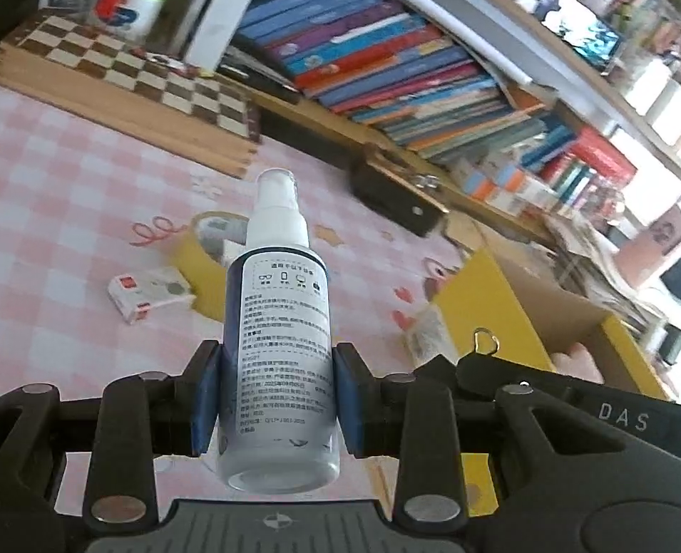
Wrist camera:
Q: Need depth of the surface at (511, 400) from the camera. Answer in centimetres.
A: About 9.6 cm.
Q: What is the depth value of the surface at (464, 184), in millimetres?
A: About 843 mm.
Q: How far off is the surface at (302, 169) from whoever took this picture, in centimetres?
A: About 65.2 cm.
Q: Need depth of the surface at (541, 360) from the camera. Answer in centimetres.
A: About 35.1 cm.
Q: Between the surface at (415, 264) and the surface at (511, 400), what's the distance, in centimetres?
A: About 53.6 cm.
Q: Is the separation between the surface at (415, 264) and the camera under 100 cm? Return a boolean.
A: True
